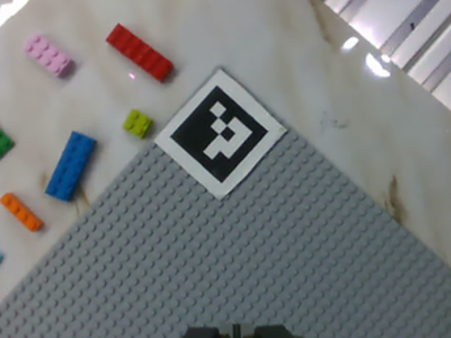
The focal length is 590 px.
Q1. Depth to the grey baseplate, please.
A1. about 16.6 inches

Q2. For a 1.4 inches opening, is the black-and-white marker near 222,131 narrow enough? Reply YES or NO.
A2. NO

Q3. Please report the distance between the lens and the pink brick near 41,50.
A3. about 16.5 inches

